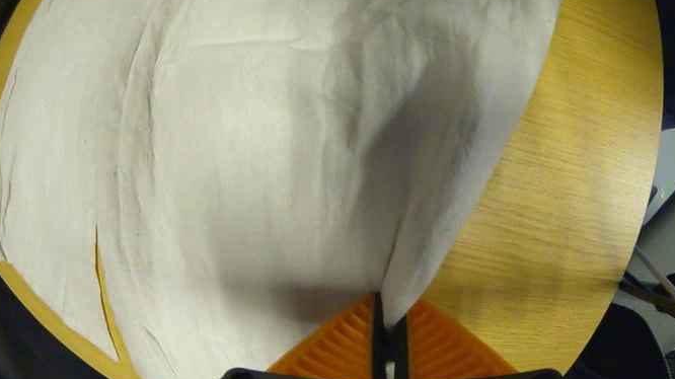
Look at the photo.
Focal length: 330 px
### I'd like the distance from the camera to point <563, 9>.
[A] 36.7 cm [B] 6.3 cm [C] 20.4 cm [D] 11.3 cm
[D]

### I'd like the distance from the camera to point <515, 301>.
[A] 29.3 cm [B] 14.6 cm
[B]

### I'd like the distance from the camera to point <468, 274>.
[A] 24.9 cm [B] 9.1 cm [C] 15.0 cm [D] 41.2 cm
[C]

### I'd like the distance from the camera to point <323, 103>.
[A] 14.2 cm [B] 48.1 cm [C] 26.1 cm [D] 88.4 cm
[A]

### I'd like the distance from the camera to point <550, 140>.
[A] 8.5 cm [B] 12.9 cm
[B]

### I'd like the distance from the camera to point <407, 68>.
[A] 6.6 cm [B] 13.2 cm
[B]

